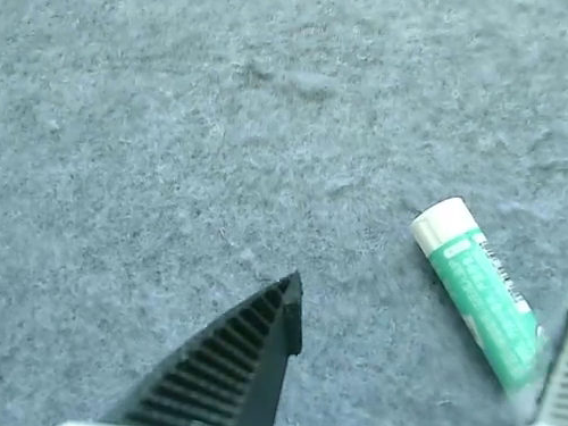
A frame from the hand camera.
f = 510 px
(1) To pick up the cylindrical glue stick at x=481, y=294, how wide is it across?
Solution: 1.8 cm wide.
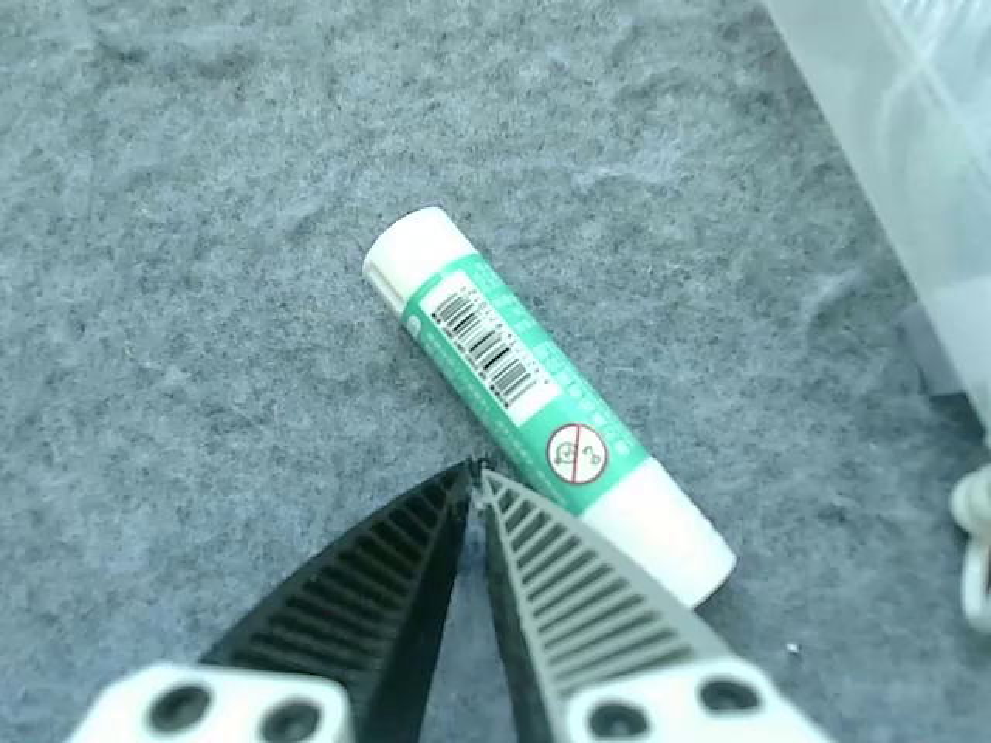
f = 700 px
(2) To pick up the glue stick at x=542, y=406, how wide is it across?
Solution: 1.9 cm wide.
